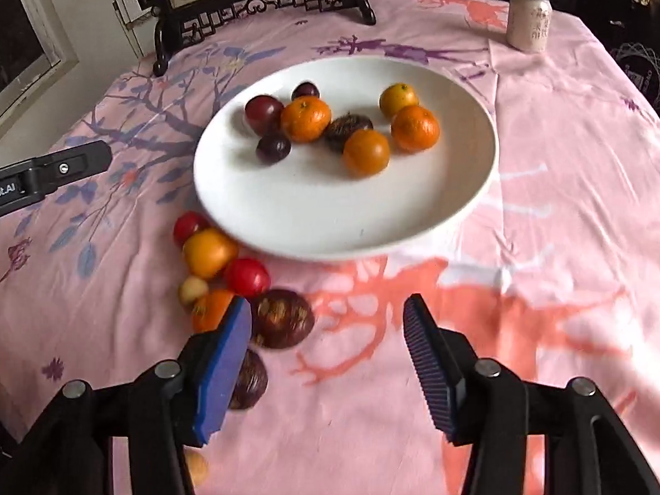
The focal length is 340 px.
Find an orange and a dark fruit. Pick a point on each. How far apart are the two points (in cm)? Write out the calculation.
Orange: pixel (366, 153), depth ≈ 25.1 cm
Dark fruit: pixel (281, 318), depth ≈ 19.6 cm
Offset across the image ≈ 12.1 cm
Depth offset = 25.1 - 19.6 = 5.5 cm
Distance = √(offset across the image² + depth offset²) = √(12.1² + 5.5²) = 13.3 cm
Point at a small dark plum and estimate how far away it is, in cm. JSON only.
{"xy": [273, 147], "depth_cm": 28.2}
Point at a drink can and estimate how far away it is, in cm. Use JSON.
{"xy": [528, 18], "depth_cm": 35.5}
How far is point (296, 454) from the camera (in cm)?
16.0
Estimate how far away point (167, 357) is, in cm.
20.5
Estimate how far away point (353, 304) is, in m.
0.22
